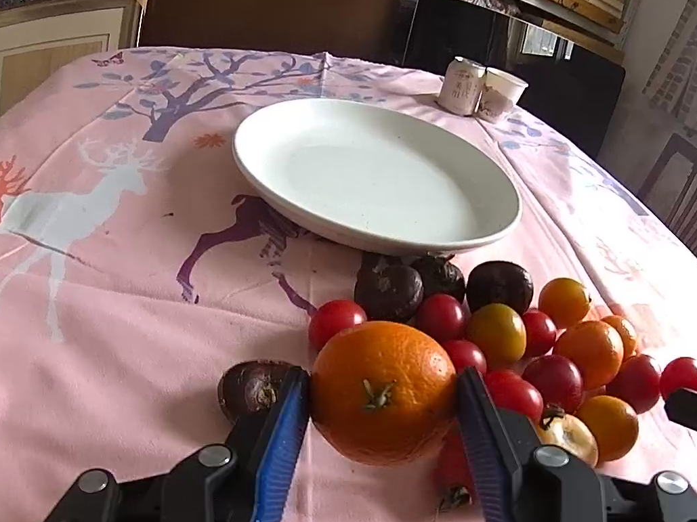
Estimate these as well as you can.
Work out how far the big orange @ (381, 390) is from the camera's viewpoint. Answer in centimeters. 10.7 cm
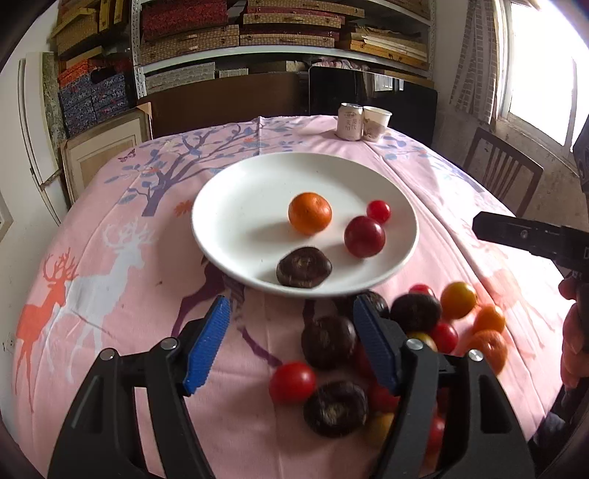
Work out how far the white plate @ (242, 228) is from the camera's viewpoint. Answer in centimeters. 25.6 cm
